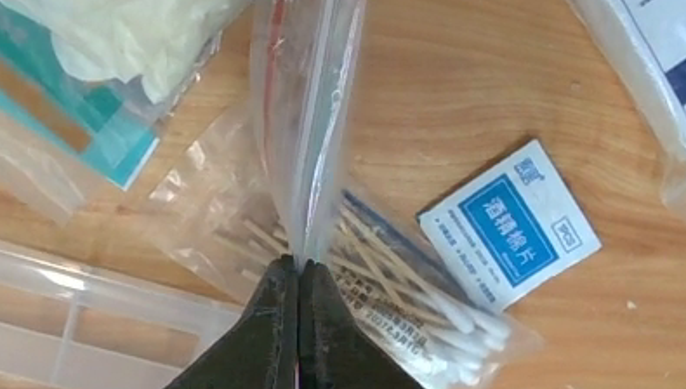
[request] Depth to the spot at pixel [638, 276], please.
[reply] 28.6 cm.
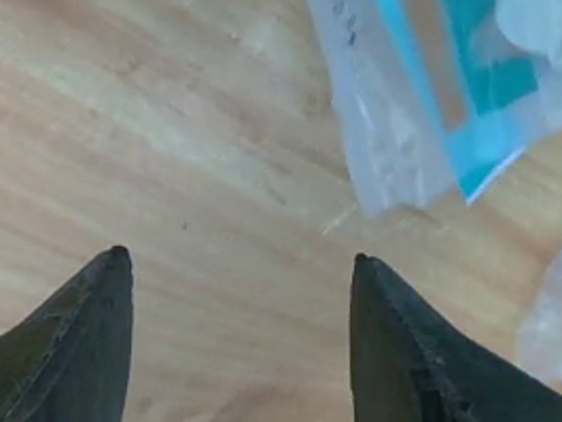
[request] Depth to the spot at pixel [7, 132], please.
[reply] 18.5 cm.
